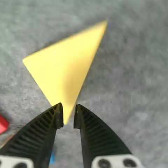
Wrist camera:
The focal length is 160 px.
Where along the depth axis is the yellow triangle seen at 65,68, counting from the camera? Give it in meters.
About 0.125m

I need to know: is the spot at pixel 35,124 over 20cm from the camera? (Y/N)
N

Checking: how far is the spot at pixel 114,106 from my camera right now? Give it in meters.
About 0.148m

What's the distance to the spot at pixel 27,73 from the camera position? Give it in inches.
About 5.2in

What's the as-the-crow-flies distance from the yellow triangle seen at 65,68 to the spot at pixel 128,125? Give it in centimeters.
About 8.5cm

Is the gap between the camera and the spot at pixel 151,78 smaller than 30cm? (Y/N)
Y

